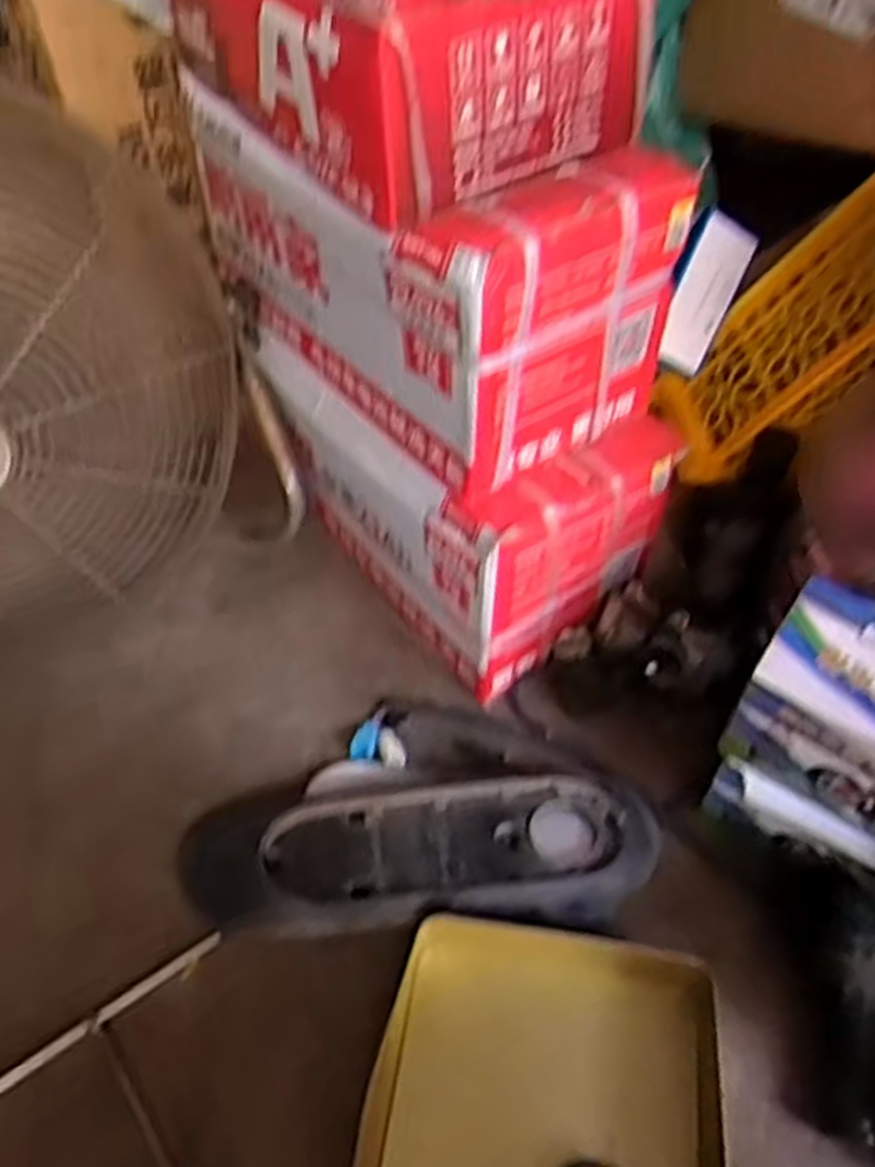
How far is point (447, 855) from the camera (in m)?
0.692
